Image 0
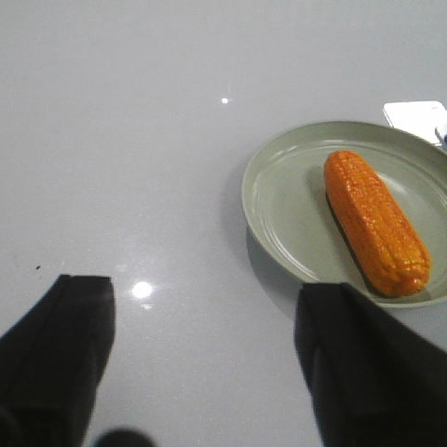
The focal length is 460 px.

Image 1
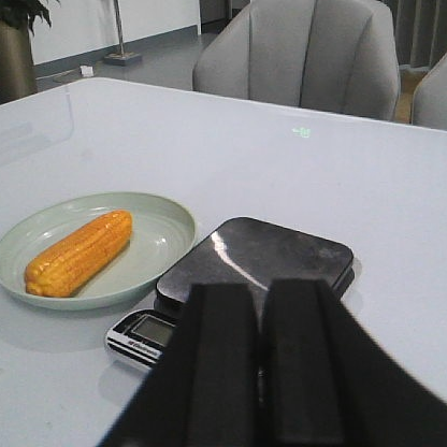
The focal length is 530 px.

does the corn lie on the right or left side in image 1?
Left
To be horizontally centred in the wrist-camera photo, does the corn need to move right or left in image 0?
Left
